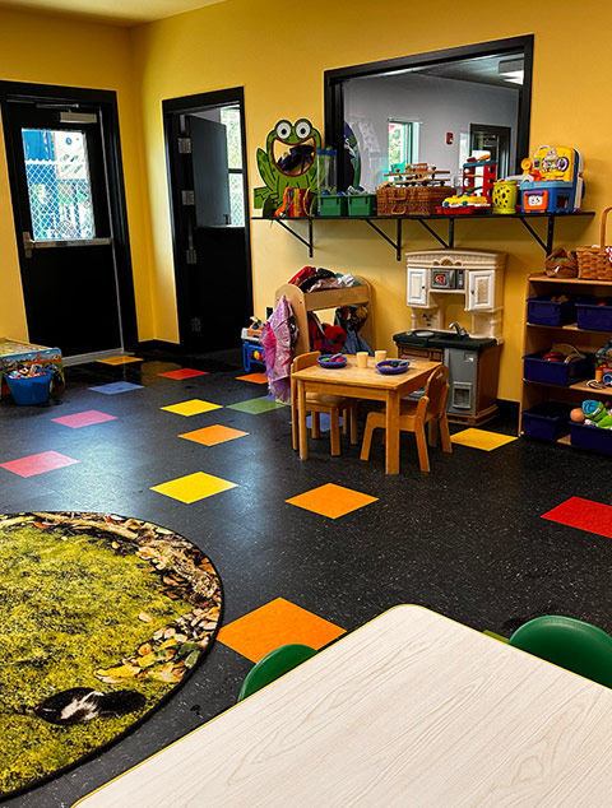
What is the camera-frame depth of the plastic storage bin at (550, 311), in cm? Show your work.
Edges: (526, 311), (575, 311)
Real size across the line of sight ≈ 26.7 cm
Size in pixels = 575 − 526 = 49 px
Focal length ≈ 740 px
Distance from the camera = focal length × real size ÷ size in pixels = 740 × 26.7 ÷ 49 = 403.2 cm
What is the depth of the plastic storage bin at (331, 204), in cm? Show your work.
Edges: (317, 205), (348, 205)
Real size across the line of sight ≈ 20.7 cm
Size in pixels = 348 − 317 = 31 px
Distance from the camera = focal length × real size ÷ size in pixels = 740 × 20.7 ÷ 31 = 494.1 cm
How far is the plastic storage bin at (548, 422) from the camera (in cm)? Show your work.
Edges: (521, 422), (569, 422)
Real size across the line of sight ≈ 27.5 cm
Size in pixels = 569 − 521 = 48 px
Distance from the camera = focal length × real size ÷ size in pixels = 740 × 27.5 ÷ 48 = 424.0 cm
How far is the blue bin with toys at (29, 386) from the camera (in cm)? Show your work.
Edges: (6, 383), (52, 383)
Real size across the line of sight ≈ 33.4 cm
Size in pixels = 52 − 6 = 46 px
Distance from the camera = focal length × real size ÷ size in pixels = 740 × 33.4 ÷ 46 = 537.3 cm
